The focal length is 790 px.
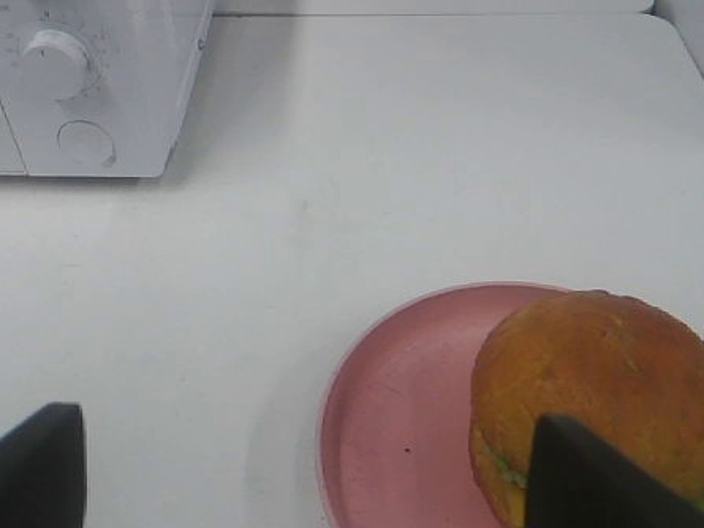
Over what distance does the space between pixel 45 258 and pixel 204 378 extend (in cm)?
14.4

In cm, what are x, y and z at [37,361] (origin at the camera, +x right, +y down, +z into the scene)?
(-17.6, 5.4, 43.6)

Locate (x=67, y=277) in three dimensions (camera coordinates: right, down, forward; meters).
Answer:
(-0.175, 0.008, 0.480)

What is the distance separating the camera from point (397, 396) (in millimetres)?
416

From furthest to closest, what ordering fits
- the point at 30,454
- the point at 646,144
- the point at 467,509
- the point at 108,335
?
1. the point at 646,144
2. the point at 108,335
3. the point at 467,509
4. the point at 30,454

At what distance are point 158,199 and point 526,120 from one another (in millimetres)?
270

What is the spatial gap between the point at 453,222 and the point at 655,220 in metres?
0.127

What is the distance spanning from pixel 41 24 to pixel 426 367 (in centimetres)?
28.7

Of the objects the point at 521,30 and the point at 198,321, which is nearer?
the point at 198,321

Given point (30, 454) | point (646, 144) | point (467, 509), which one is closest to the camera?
point (30, 454)

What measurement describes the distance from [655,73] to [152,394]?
45.4 cm

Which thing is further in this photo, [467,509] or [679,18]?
[679,18]

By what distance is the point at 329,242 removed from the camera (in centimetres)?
49.9

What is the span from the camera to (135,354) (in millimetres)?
439

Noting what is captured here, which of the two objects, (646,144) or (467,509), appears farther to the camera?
(646,144)

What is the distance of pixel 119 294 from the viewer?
1.542ft

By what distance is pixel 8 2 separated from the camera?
429 millimetres

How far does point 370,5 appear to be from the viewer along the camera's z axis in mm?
694

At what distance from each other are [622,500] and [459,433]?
0.313 meters

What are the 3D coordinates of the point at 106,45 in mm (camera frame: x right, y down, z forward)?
(-141, -126, 449)

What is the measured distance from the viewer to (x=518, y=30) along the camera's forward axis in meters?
0.665

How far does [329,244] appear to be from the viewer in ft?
1.635

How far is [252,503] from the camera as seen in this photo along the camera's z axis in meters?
0.380
